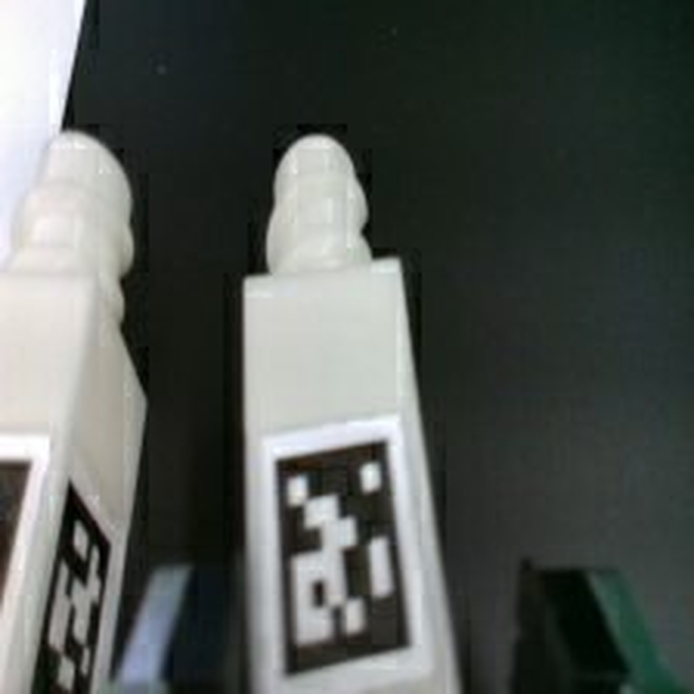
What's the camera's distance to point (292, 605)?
7.7 centimetres

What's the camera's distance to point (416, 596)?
7.8 centimetres

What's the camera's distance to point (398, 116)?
15.1 centimetres

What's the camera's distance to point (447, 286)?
13.2 centimetres

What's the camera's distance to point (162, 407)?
11.8 centimetres

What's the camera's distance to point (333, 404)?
8.6 centimetres

